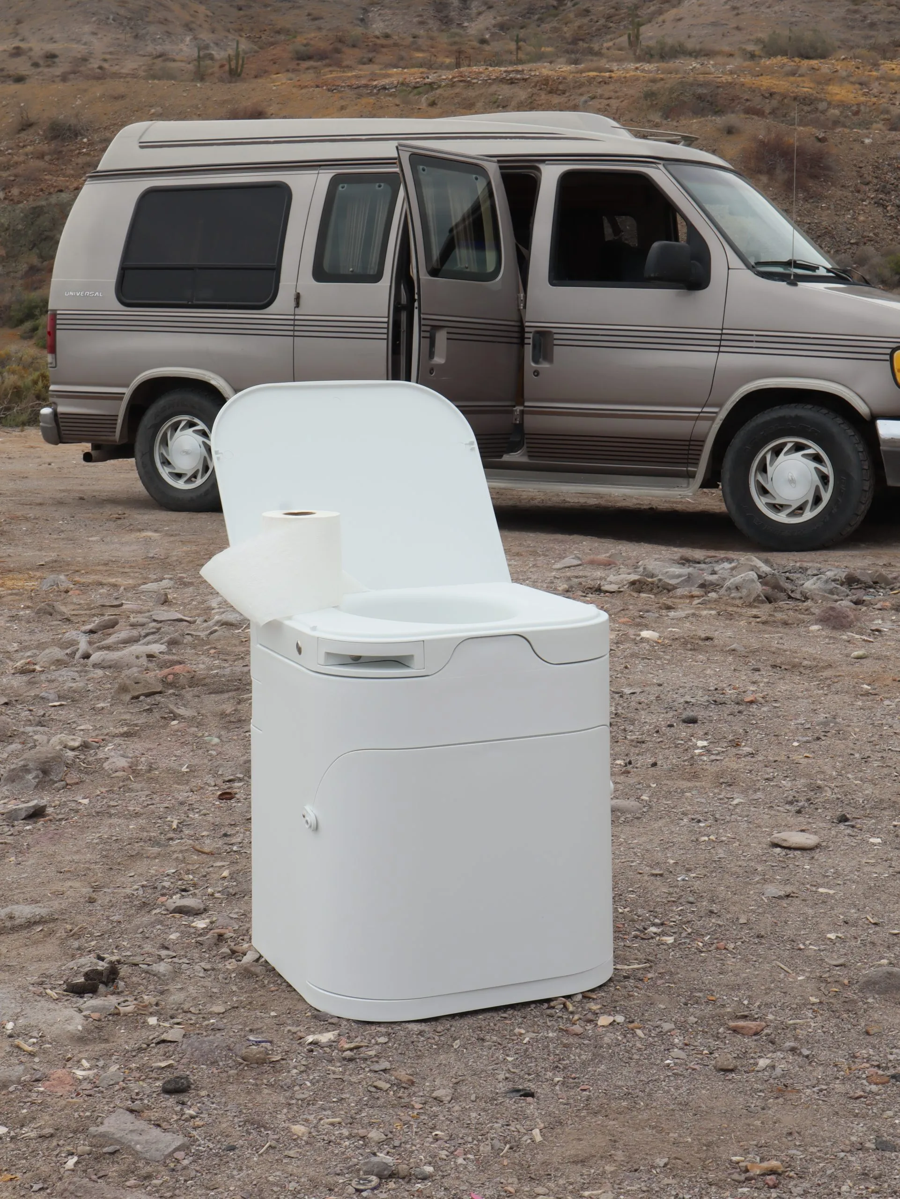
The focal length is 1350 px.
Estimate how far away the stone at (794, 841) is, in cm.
353.3
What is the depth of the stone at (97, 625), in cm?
569.5
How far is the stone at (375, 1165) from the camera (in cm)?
213.7
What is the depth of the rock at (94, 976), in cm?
275.4
